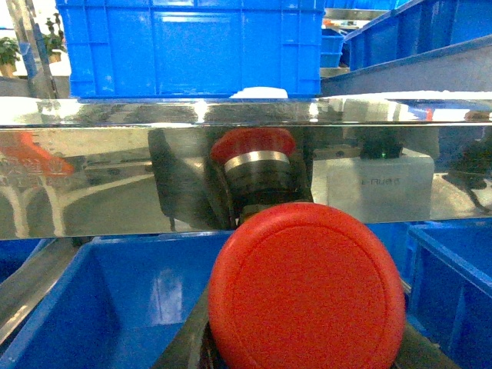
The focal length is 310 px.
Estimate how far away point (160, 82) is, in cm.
49.5
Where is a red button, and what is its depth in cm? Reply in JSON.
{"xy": [307, 288], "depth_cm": 6.2}
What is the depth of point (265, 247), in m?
0.062
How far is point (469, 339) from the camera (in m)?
0.450
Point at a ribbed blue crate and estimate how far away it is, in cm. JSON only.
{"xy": [192, 46], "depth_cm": 49.0}
